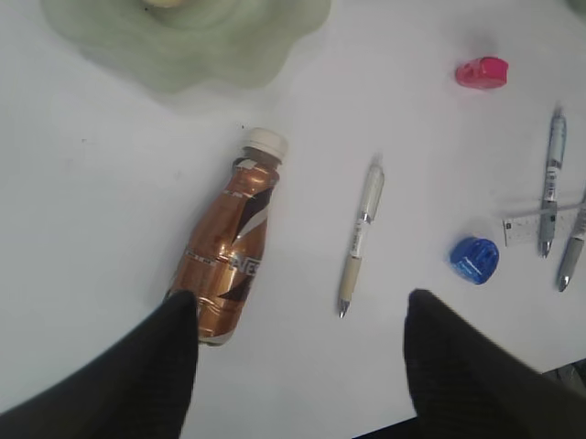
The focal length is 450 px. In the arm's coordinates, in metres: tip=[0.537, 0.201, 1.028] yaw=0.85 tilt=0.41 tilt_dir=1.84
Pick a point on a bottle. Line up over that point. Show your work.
Bottle: at (222, 256)
Spot straight below the gripper: (231, 239)
Error right in the image ≈ -0.006 m
Error up in the image ≈ -0.012 m
Image right, in the arm's axes = (cos(yaw), sin(yaw)) = (cos(0.85), sin(0.85)) = (0.660, 0.751)
Image up, in the arm's axes = (-sin(yaw), cos(yaw)) = (-0.751, 0.660)
Move = error right × image right + error up × image up = -0.006 × (0.660, 0.751) + (-0.012) × (-0.751, 0.660) = (0.005, -0.012) m
Target = tip + move = (0.537, 0.201) + (0.005, -0.012) = (0.542, 0.189) m
Length of the move = √(0.005² + (-0.012)²) = 0.013 m
Lined up before the move (within 0.02 m)? 0.013 < 0.02, so yes
